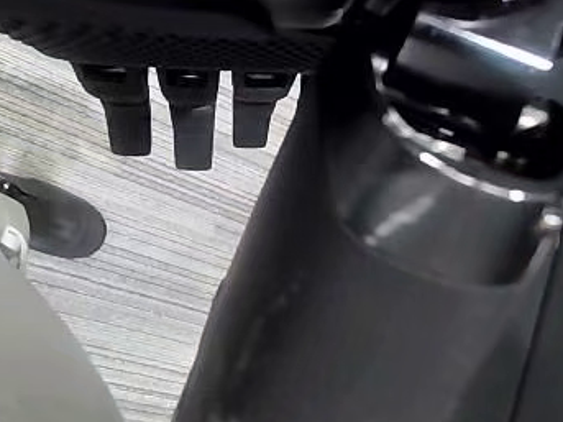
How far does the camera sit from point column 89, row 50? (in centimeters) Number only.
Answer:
7.3
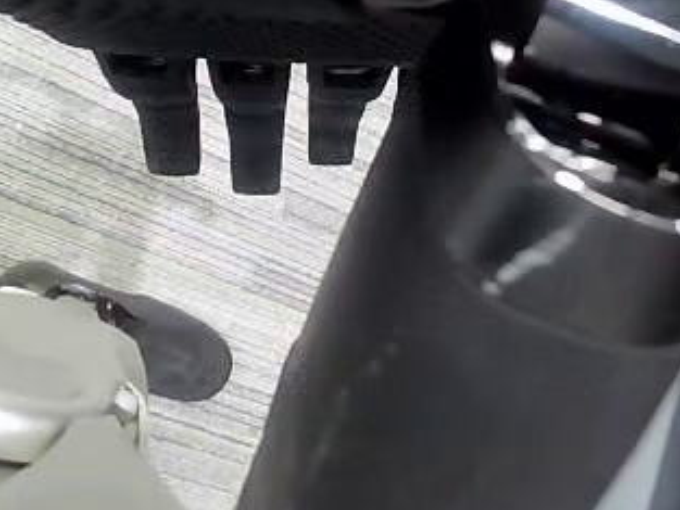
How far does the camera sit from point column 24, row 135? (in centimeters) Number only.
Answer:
52.9
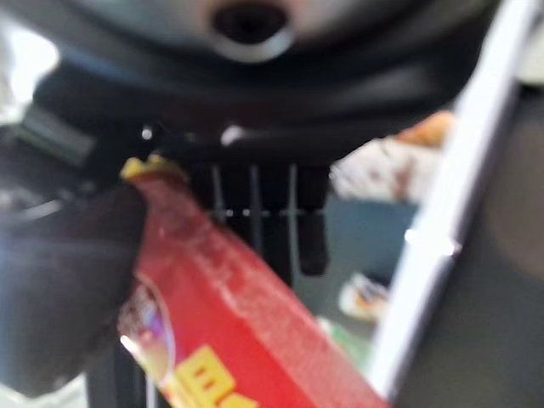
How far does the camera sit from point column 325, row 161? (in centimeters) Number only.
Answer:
8.4
